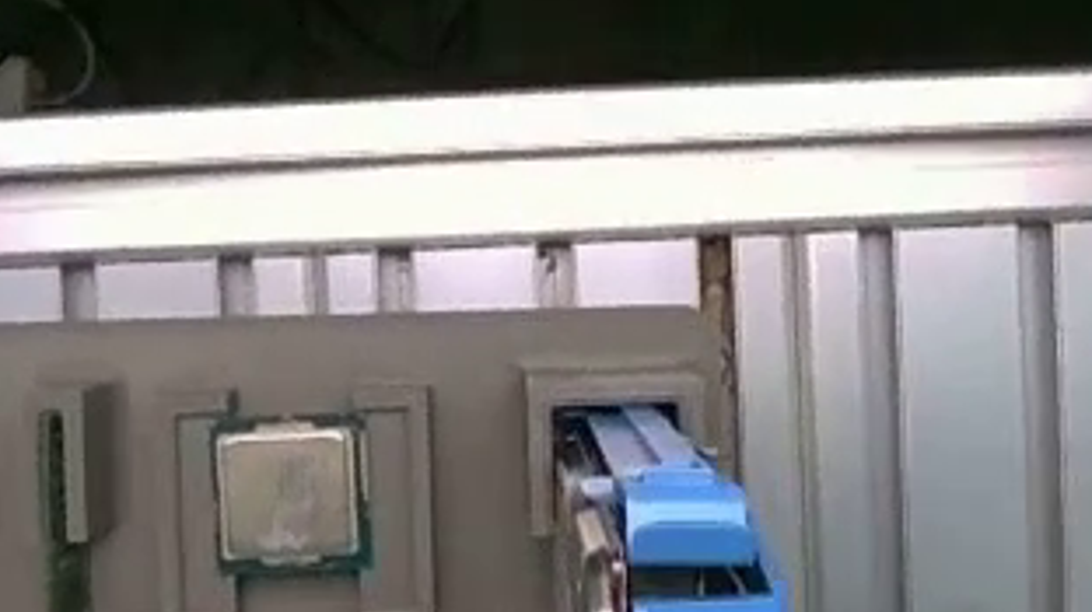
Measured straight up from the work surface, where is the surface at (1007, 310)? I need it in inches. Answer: 0.0
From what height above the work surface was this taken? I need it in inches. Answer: 13.6
